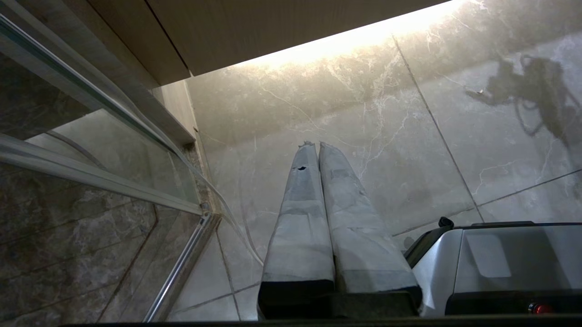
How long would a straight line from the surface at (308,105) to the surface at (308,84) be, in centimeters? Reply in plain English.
Straight-line distance, the surface at (308,105) to the surface at (308,84): 5.7 centimetres.

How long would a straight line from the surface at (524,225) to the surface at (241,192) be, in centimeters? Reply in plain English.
Straight-line distance, the surface at (524,225) to the surface at (241,192): 50.4 centimetres.

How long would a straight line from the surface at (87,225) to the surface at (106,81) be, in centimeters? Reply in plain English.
Straight-line distance, the surface at (87,225) to the surface at (106,81): 37.4 centimetres.

